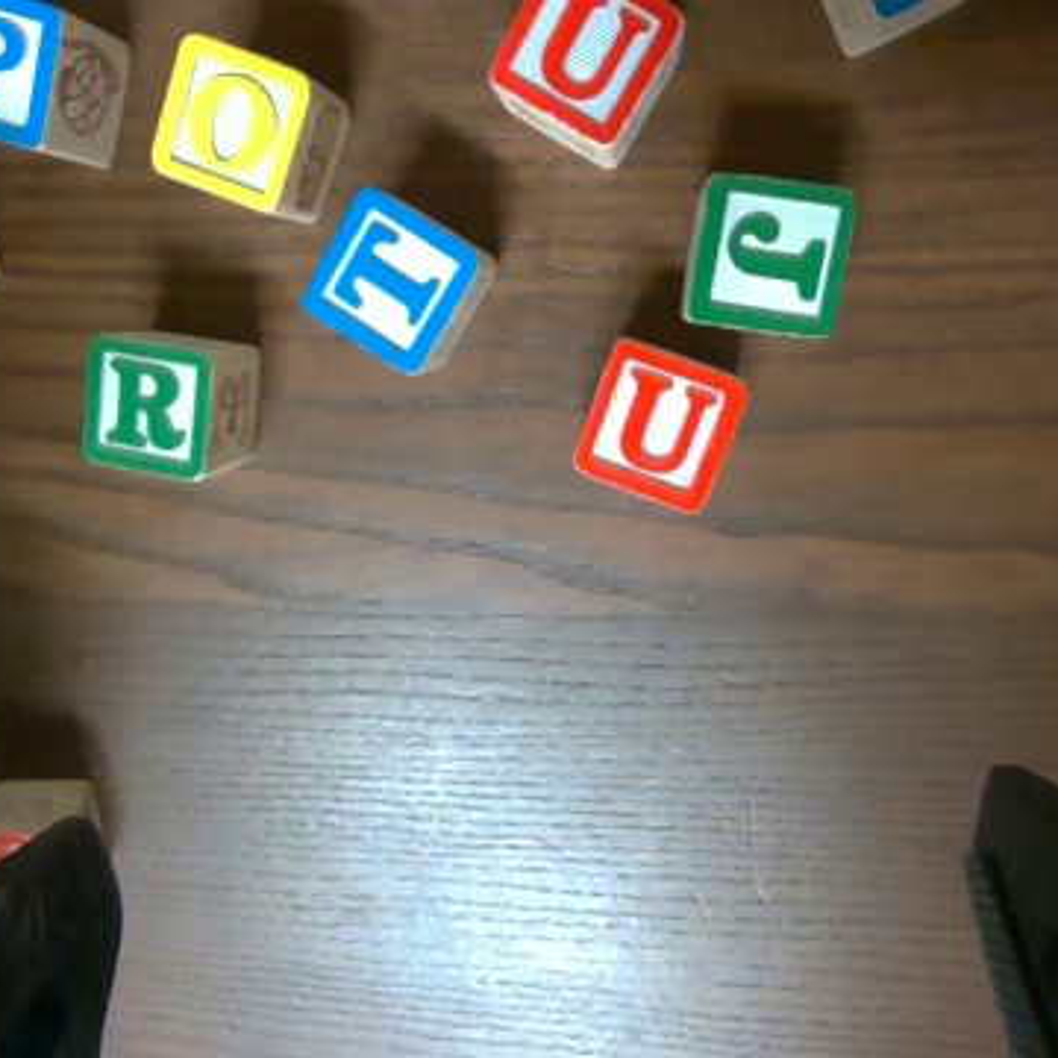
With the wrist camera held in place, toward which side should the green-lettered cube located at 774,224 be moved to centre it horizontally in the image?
left
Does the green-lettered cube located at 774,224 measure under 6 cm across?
yep
